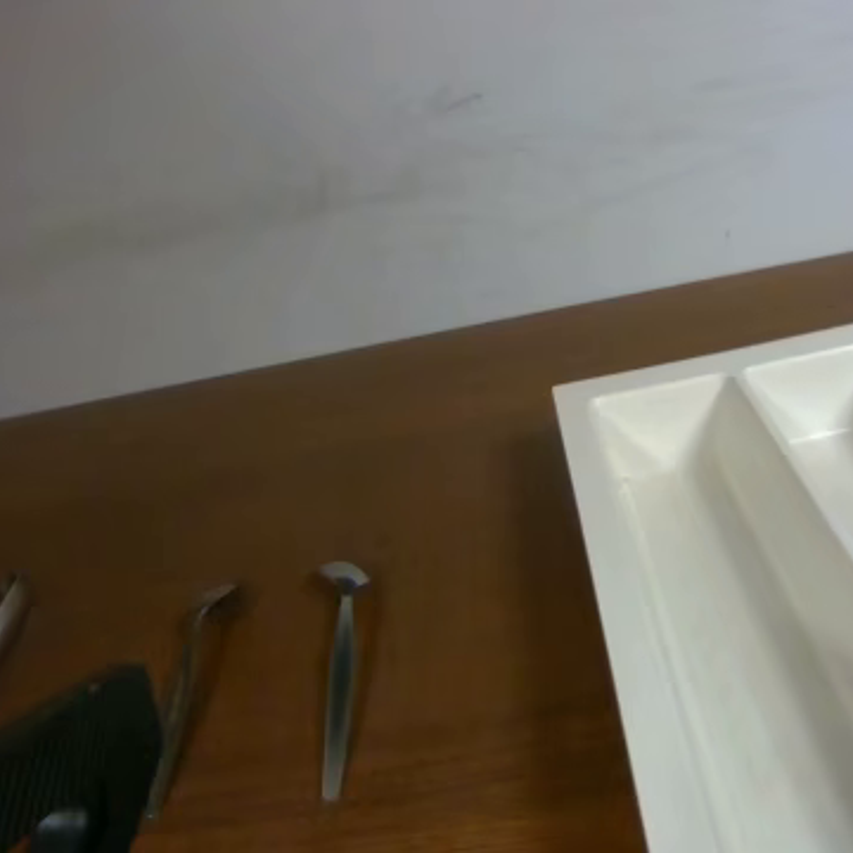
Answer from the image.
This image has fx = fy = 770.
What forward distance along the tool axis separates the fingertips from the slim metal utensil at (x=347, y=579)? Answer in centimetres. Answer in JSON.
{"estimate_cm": 24.4}

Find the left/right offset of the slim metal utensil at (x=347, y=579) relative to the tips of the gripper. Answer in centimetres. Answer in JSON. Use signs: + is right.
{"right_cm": -9.1}

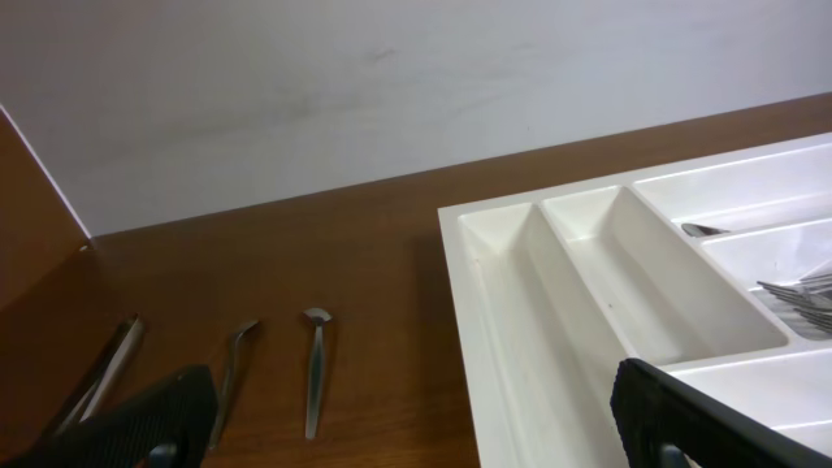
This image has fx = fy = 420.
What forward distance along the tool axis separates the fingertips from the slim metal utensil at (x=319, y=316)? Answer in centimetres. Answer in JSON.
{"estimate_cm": 24.6}

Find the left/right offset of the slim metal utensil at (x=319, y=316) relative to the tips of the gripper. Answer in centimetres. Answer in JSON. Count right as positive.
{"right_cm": -9.1}

